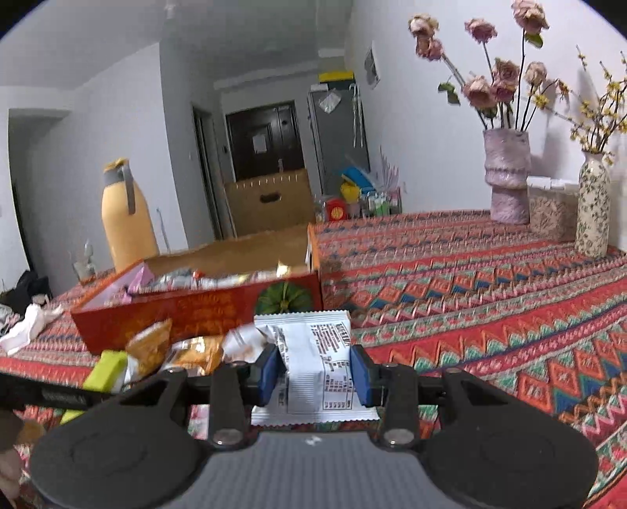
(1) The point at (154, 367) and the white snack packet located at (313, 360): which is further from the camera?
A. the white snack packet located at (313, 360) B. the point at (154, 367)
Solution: B
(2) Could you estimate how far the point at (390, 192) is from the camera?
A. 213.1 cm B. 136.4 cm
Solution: A
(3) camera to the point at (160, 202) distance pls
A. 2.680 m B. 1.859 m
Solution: A
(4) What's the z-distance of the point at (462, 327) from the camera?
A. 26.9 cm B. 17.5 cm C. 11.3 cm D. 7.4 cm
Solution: A
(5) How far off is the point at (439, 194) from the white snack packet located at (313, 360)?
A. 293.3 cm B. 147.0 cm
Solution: B
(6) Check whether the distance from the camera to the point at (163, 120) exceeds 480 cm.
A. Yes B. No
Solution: B
